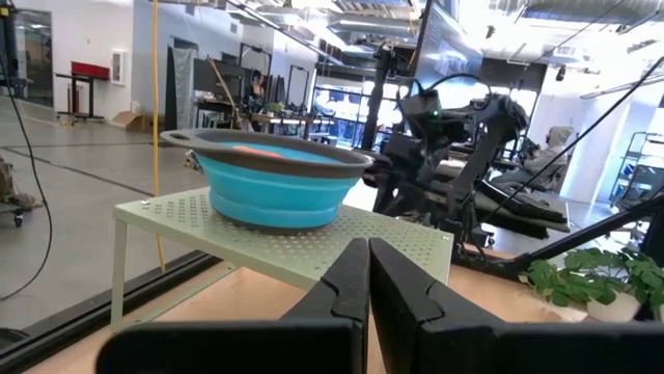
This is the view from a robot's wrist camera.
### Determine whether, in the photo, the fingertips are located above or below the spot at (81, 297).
above

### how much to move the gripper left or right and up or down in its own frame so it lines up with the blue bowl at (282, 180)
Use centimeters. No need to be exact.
left: 6, down: 4

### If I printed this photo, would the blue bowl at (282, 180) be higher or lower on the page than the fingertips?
higher

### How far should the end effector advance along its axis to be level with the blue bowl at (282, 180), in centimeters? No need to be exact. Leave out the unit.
18

